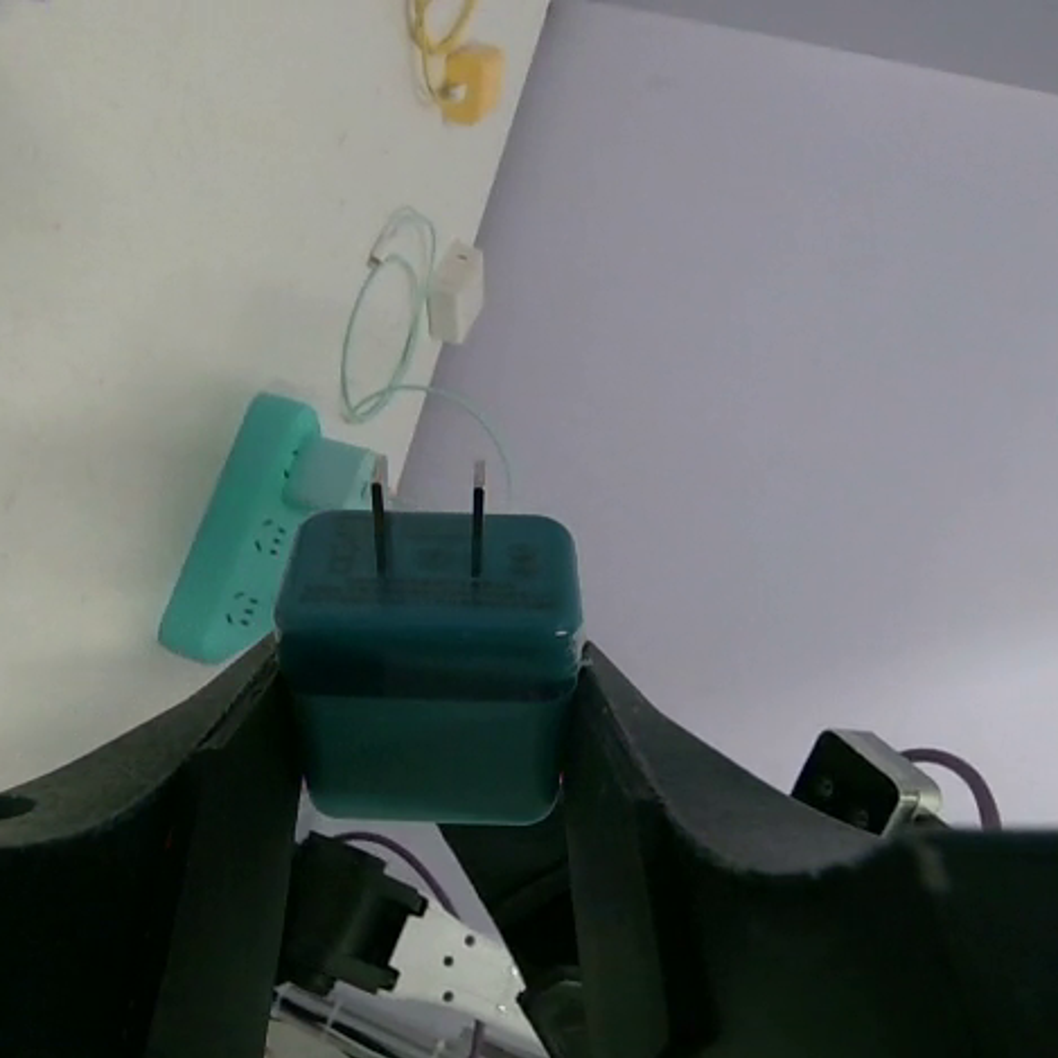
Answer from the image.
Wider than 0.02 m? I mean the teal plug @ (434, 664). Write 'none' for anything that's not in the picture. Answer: Yes.
